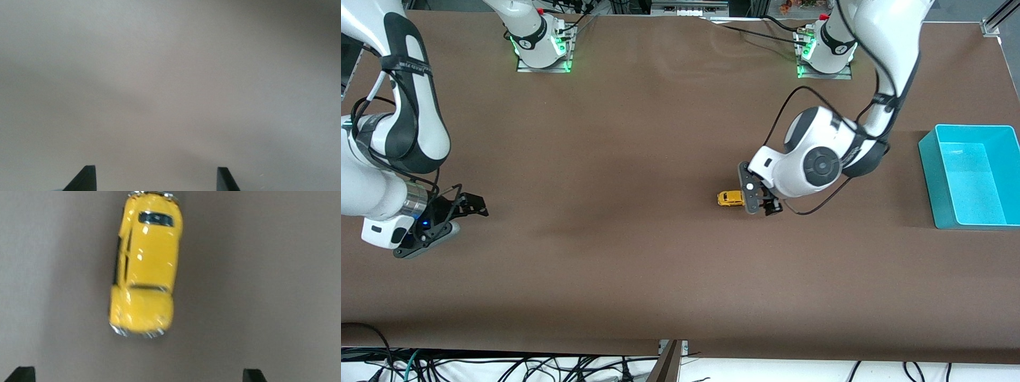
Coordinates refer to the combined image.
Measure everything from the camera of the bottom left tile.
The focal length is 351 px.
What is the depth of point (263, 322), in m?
0.30
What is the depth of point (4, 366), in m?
0.26
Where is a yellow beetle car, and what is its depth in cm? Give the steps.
Position in the image: (145, 263)
Opposite edges: (139, 333), (154, 191)
Size in the image = √((154 − 139)² + (333 − 191)²) = 143 px
Physical size ≈ 10.3 cm
Depth = focal length × physical size / size in the image = 351 × 10.3 / 143 = 25.3 cm
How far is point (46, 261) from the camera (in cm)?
26.5
